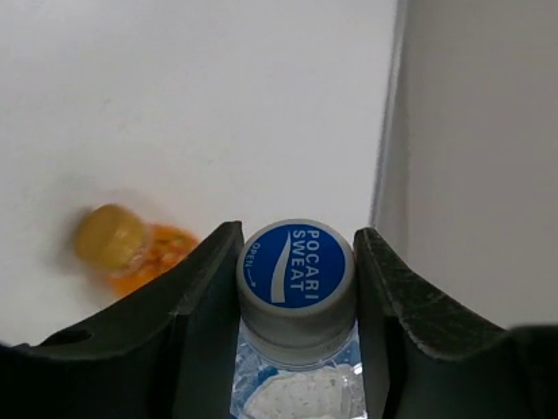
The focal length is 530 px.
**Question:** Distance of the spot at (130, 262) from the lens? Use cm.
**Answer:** I'd estimate 32 centimeters.

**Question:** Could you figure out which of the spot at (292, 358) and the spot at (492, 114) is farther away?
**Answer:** That's the spot at (492, 114).

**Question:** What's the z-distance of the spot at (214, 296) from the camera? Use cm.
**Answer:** 11 centimeters.

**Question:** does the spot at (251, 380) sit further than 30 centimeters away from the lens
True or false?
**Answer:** False.

